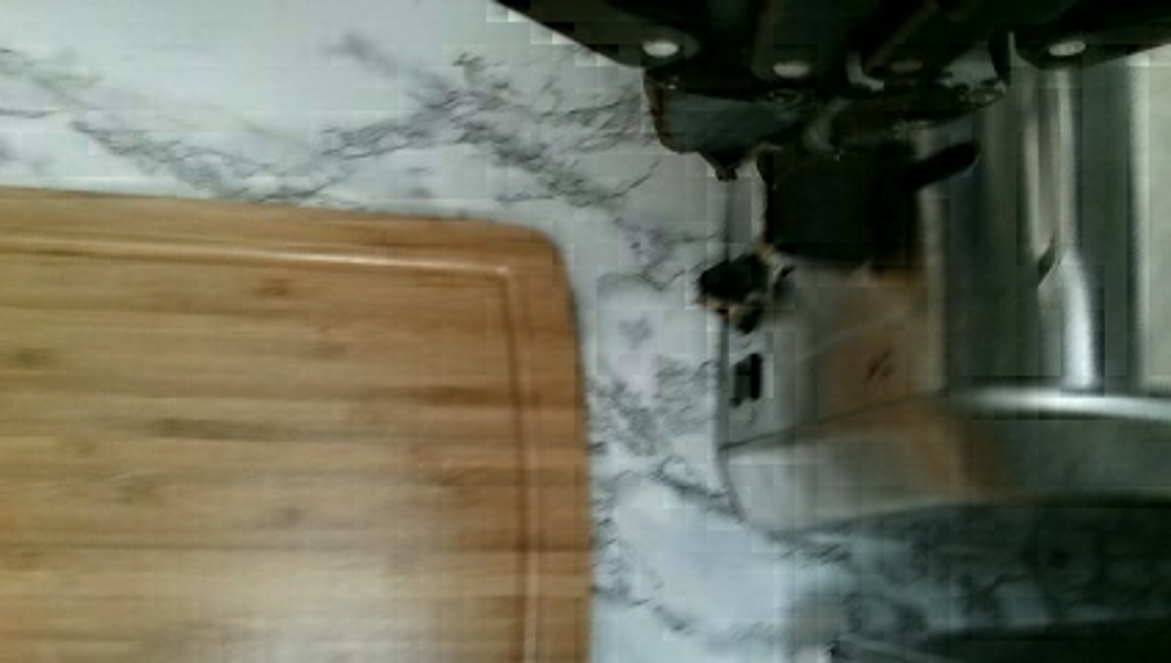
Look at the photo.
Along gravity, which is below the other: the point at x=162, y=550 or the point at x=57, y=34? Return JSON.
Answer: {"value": "point at x=57, y=34"}
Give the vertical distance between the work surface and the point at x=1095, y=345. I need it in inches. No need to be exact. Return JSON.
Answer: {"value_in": 7}
